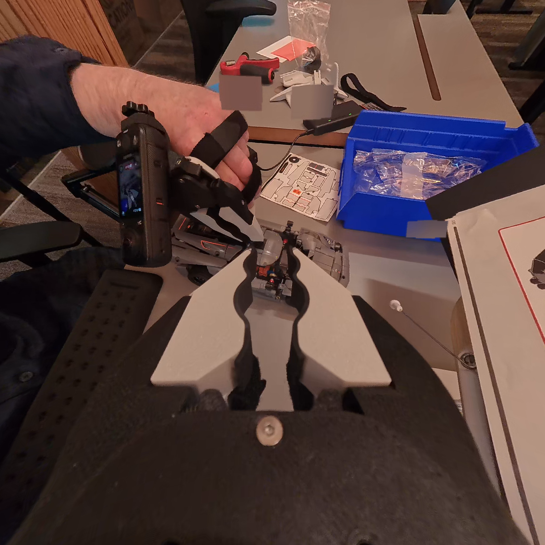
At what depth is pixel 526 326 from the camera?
0.475 ft

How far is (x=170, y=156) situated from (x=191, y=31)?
108.0 centimetres

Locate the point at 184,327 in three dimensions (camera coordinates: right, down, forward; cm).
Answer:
(-3.0, 1.9, 7.9)

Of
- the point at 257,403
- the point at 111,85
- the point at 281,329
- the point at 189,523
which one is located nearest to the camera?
the point at 189,523

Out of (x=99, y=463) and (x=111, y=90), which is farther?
(x=111, y=90)

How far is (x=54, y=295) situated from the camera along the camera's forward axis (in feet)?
1.523

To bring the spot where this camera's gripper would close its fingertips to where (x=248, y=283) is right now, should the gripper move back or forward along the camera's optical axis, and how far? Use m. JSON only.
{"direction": "back", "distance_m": 0.049}

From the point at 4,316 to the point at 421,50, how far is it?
1.150 m

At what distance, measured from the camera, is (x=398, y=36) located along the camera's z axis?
712 mm

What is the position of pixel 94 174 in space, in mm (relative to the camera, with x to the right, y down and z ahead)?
(-343, -190, 441)

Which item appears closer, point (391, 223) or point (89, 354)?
point (89, 354)

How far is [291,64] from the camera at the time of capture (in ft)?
2.147

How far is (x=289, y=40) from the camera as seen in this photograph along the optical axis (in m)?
0.725

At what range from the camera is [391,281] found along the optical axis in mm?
383

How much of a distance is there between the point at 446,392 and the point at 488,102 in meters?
0.800

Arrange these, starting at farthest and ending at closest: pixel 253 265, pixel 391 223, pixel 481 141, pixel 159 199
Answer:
pixel 481 141 → pixel 391 223 → pixel 159 199 → pixel 253 265

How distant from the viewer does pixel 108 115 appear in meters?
0.240

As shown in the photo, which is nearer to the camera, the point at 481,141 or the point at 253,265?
the point at 253,265

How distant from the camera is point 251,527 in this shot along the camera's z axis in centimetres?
3.8

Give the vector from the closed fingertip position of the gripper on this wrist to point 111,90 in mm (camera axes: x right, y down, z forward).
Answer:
(-163, -168, 77)

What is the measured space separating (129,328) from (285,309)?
240mm

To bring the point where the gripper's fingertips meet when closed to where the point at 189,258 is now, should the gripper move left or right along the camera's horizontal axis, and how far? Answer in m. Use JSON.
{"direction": "left", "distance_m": 0.123}

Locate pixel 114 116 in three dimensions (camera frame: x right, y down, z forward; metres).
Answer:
(-0.165, -0.163, 0.240)

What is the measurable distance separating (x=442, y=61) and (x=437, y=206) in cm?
69.1

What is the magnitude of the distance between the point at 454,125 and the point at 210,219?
47.0cm

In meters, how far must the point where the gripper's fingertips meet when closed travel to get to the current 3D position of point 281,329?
0.227

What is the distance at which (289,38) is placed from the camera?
73.2 cm
